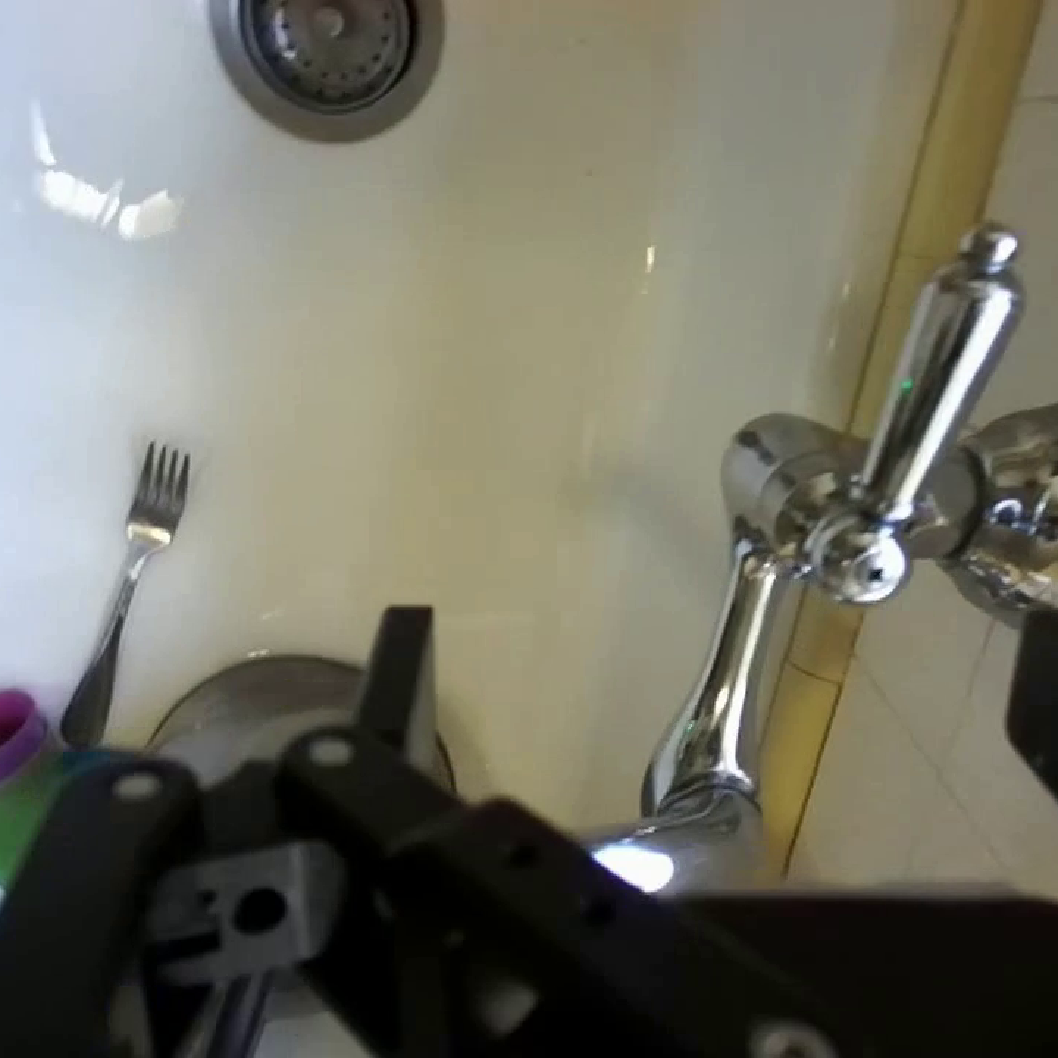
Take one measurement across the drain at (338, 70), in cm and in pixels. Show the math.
Actual size: about 10.6 cm
Endpoints: (227, 70), (432, 70)
Apparent size = 432 - 227 = 205 px
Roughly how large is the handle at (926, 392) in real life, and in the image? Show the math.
Actual size: about 6.4 cm
Endpoints: (866, 514), (1007, 230)
Apparent size = sqrt((1007 - 866)^2 + (514 - 230)^2) = 317 px
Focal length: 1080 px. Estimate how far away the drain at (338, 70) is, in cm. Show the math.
Depth = focal length * actual size / apparent size = 1080 * 10.6 / 205 = 55.8 cm
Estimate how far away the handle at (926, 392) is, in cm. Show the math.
Depth = focal length * actual size / apparent size = 1080 * 6.4 / 317 = 21.8 cm
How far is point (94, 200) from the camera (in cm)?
57.9
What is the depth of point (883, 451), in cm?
23.5
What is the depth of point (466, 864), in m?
0.090
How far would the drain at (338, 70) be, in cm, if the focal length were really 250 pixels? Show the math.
Depth = focal length * actual size / apparent size = 250 * 10.6 / 205 = 12.9 cm
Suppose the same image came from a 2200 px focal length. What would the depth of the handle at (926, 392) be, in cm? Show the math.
Depth = focal length * actual size / apparent size = 2200 * 6.4 / 317 = 44.4 cm
